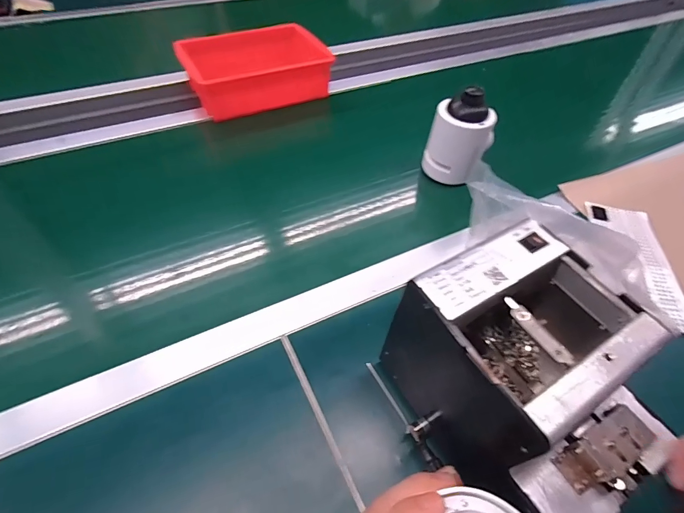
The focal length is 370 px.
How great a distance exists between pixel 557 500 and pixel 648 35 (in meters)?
1.709

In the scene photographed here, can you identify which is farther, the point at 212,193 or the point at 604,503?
the point at 212,193

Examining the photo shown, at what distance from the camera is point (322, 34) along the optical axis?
1.414 meters

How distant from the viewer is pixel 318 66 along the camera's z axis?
2.134 ft

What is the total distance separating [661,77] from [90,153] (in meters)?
1.845

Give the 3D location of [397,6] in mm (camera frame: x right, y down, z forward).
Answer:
(198, -897, 1343)

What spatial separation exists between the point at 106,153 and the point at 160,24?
0.729 metres

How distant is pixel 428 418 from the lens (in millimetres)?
321

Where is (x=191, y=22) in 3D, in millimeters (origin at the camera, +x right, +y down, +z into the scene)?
(-573, -893, 1427)

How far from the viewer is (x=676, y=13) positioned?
1.233 m

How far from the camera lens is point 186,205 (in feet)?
3.539

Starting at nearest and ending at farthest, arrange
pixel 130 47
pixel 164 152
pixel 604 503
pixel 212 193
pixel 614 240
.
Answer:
pixel 604 503
pixel 614 240
pixel 164 152
pixel 212 193
pixel 130 47

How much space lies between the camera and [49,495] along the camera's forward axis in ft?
1.006

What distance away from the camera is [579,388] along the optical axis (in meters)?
0.215

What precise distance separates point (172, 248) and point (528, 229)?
100.7 centimetres

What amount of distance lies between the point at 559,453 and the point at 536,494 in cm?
3.2

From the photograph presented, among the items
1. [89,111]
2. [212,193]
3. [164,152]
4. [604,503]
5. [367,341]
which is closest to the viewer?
[604,503]

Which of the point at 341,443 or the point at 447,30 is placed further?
the point at 447,30

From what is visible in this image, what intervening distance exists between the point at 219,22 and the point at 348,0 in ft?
1.898

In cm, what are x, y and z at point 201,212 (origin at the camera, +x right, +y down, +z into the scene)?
(-41.7, -13.0, 111.0)

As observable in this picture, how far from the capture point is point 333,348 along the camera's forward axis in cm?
38.2

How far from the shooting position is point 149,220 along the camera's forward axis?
1.017 metres

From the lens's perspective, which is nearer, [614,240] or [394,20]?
[614,240]
